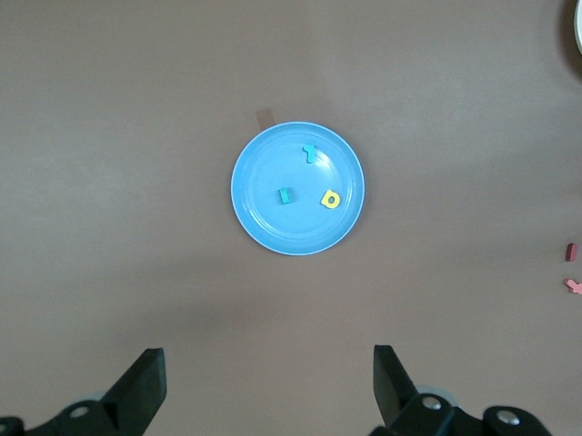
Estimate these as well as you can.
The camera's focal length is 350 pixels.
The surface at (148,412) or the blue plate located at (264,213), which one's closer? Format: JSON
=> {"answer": "surface at (148,412)"}
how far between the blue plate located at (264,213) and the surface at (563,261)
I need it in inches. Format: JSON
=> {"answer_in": 18.8}
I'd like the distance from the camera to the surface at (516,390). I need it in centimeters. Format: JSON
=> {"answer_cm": 57.8}
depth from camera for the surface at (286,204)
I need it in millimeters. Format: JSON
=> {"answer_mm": 543}
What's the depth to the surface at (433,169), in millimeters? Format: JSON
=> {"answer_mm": 538}
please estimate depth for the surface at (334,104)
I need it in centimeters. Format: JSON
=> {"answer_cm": 52.9}
